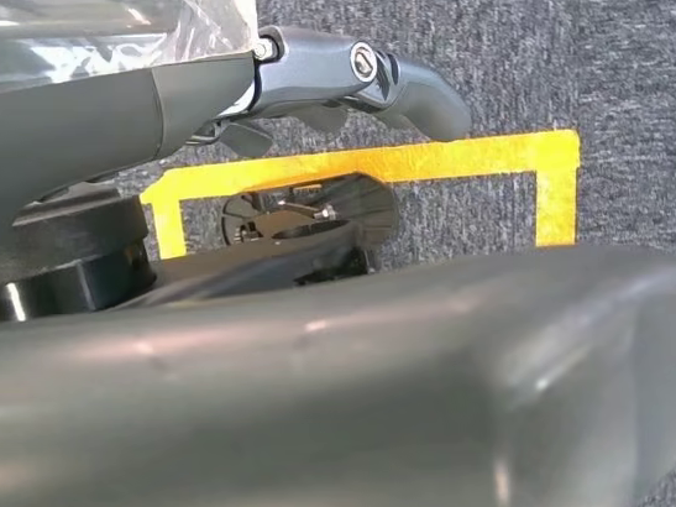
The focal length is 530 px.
How far does the camera sit from the yellow floor marking at 465,162?
[A] 54.7 cm
[B] 21.3 cm
[C] 34.2 cm
[D] 87.6 cm
A
Looking at this photo, what's the depth of point 203,186?
[A] 109.9 cm
[B] 61.9 cm
[C] 34.9 cm
B
what is distance of point 637,21 to the camera
[A] 27.5 cm
[B] 48.9 cm
B
Distance of point 567,141 from the lens?
[A] 33.4 cm
[B] 52.3 cm
B
Not the pixel distance, the real one: how far is the yellow floor marking at 465,162 from point 637,21?
[A] 13.1 cm
[B] 19.4 cm
B
